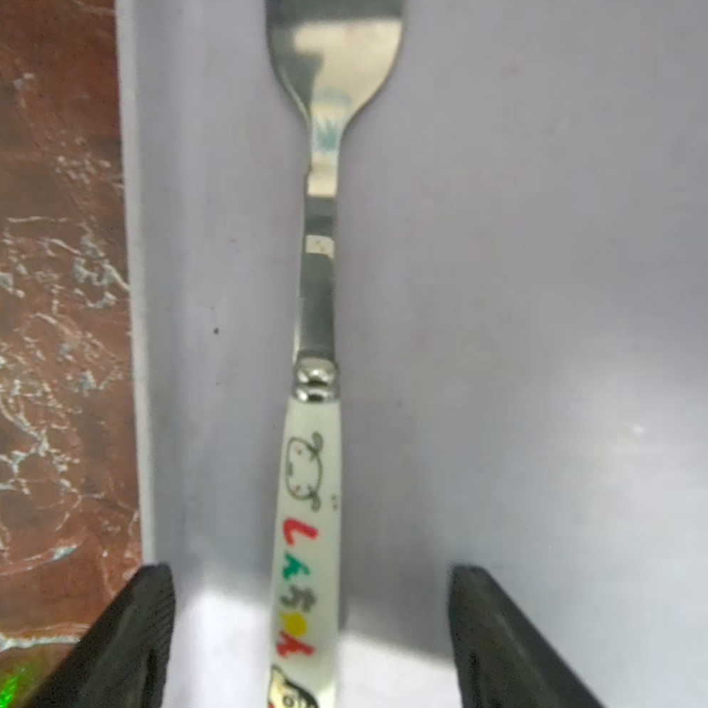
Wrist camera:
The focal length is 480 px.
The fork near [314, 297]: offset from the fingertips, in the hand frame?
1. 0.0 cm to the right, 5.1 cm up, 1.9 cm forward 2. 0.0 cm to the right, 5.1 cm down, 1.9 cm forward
1.
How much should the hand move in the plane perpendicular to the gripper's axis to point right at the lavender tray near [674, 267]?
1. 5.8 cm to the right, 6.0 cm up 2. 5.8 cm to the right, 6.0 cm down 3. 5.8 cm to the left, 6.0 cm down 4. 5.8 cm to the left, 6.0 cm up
1.
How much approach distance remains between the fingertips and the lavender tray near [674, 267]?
1.0 cm
